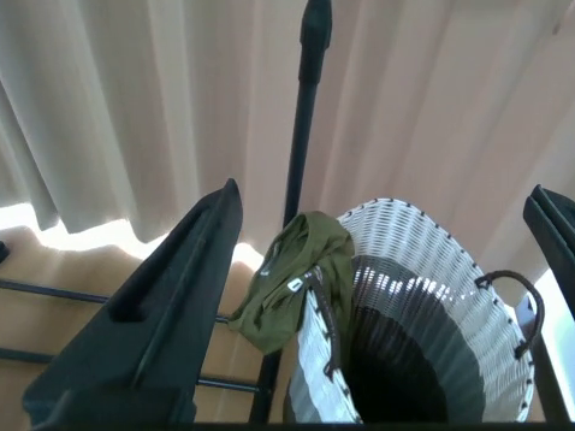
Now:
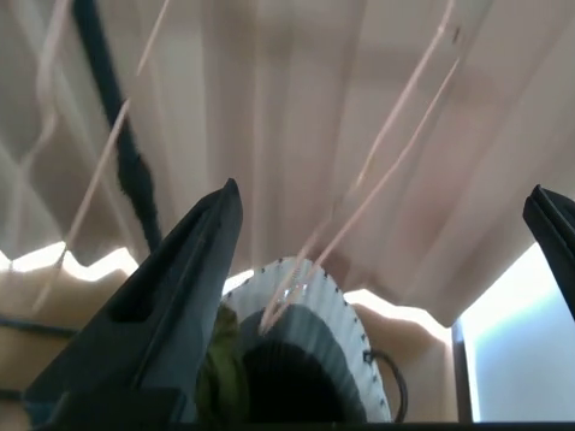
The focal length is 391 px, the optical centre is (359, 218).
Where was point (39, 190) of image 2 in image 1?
[118, 141]
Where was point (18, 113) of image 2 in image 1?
[123, 44]
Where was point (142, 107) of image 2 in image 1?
[242, 38]
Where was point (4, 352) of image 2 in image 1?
[68, 314]
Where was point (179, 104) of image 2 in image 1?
[277, 35]
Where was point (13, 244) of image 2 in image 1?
[78, 211]
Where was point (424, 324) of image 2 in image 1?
hidden
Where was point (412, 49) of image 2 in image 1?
out of view
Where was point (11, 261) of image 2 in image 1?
[72, 231]
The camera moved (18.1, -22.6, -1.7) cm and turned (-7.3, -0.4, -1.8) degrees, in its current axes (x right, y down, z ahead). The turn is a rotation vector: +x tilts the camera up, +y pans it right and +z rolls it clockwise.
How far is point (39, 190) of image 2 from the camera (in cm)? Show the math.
In image 1: (118, 141)
Lens distortion: too large to triangulate
Depth ~ 82.1 cm
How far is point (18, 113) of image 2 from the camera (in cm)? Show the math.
In image 1: (123, 44)
Lens distortion: too large to triangulate
Depth ~ 65.6 cm
